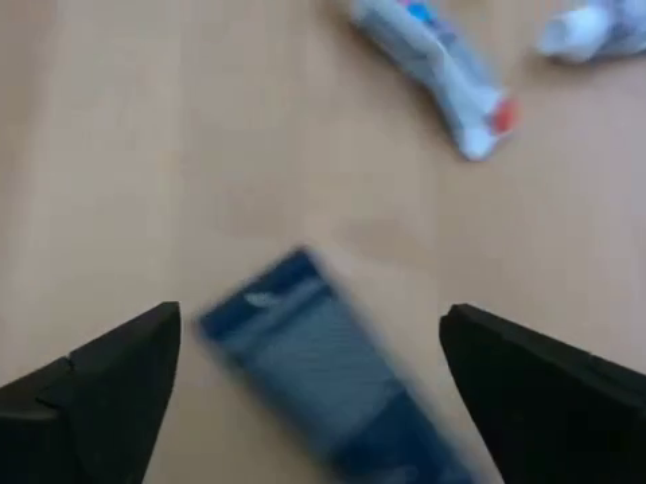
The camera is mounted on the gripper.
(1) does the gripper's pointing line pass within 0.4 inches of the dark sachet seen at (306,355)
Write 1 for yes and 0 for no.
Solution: 0
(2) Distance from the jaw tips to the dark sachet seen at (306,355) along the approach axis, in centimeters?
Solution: 1.9 centimeters
